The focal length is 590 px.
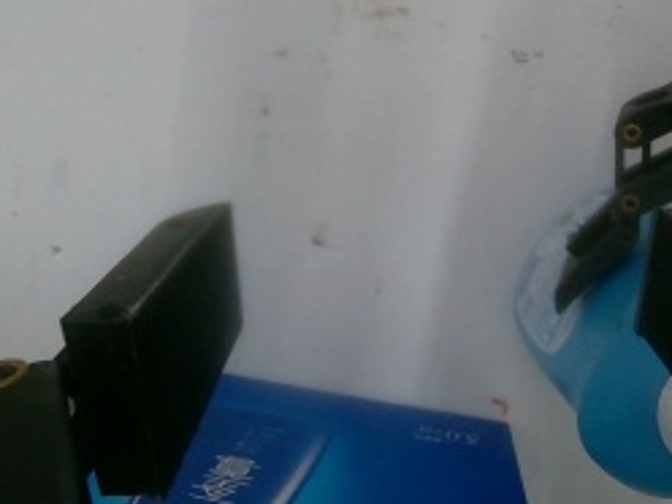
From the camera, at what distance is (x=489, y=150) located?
0.30m

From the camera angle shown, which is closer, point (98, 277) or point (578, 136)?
point (578, 136)

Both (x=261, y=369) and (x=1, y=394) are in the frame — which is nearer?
(x=1, y=394)

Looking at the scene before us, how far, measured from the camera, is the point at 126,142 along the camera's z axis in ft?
1.10

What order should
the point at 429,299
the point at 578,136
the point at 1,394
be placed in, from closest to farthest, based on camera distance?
the point at 1,394, the point at 578,136, the point at 429,299

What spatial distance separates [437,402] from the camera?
330mm

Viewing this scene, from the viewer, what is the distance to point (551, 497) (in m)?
0.33

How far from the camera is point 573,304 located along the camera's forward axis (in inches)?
8.12

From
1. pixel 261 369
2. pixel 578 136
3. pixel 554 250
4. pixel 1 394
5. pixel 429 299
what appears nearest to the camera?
pixel 1 394

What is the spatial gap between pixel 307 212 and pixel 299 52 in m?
0.09

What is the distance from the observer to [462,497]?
250 mm

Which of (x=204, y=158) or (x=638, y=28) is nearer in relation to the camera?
(x=638, y=28)

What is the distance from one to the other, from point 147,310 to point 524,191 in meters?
0.26

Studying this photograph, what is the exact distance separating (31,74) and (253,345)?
0.649ft

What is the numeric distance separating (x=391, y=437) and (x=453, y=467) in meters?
0.04

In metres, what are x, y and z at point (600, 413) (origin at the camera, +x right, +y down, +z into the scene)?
(0.073, 0.044, 0.158)

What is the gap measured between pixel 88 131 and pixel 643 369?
307 millimetres

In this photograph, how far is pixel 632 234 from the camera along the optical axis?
176 millimetres

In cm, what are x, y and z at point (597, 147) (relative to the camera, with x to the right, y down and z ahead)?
(13.6, -5.4, 29.3)

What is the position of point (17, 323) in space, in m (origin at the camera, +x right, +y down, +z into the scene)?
(-0.188, 0.042, 0.367)

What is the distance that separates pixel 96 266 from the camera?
0.35 meters

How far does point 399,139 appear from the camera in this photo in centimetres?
31.0
